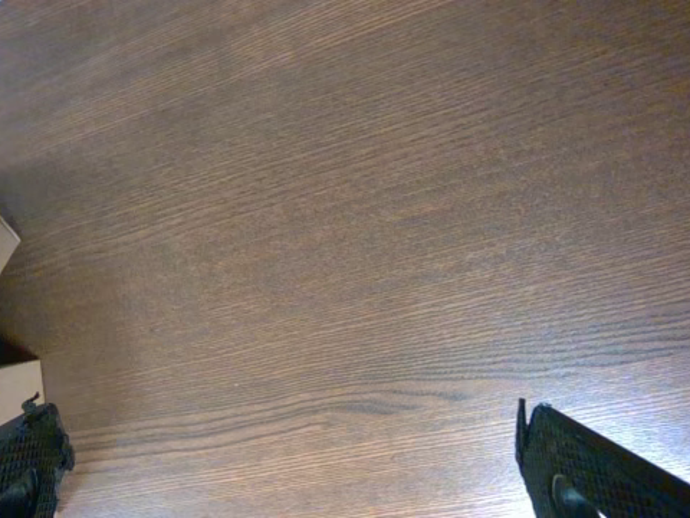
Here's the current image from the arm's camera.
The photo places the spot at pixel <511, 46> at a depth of 340 mm.
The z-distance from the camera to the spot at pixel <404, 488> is 342 mm.
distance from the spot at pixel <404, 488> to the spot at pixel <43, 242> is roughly 353 mm
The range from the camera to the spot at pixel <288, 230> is 354 mm.
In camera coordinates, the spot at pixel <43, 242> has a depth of 376 mm.
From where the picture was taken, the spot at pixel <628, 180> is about 331 mm away.
